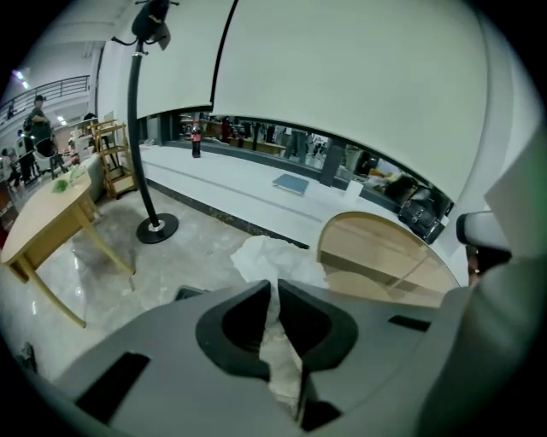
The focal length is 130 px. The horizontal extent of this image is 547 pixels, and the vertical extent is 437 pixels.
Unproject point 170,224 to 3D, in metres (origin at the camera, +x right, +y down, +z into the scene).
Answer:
(-0.695, 0.038, 0.735)

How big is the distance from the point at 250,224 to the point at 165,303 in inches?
24.02

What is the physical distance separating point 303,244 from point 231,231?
0.473 meters

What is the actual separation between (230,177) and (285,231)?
1.423 ft

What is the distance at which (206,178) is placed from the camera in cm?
73.3

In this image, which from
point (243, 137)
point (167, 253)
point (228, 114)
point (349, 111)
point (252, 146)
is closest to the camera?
point (349, 111)

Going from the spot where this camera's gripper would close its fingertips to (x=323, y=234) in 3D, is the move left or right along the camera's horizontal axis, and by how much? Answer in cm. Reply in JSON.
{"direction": "right", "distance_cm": 10.1}

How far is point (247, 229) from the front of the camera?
0.830m

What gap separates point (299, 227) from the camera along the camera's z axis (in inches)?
26.89

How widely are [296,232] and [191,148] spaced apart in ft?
3.879

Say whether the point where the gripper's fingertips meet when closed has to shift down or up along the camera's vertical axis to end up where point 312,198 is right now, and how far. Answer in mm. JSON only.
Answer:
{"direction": "up", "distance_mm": 144}

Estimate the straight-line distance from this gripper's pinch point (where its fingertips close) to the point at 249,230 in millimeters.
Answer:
746

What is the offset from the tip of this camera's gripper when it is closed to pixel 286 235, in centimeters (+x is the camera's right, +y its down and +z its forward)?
(6.8, 4.9, 63.5)

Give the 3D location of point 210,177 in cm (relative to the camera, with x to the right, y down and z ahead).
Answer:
(-38.1, -25.1, 71.6)

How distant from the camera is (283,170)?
831mm

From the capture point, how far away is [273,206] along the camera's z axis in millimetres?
670

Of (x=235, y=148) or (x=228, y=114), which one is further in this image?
(x=235, y=148)

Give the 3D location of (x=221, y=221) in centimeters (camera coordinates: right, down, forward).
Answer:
(-37.1, 2.2, 88.5)

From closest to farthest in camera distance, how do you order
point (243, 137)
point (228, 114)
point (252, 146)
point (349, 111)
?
point (349, 111)
point (228, 114)
point (243, 137)
point (252, 146)

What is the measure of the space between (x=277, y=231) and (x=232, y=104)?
83.7cm

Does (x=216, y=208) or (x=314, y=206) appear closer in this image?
(x=314, y=206)

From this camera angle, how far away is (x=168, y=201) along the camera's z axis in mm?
945

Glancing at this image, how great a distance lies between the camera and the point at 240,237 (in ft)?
2.649

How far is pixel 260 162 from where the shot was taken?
2.858 ft

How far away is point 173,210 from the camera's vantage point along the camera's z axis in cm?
87.6

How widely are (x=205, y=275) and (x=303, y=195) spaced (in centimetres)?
60.6
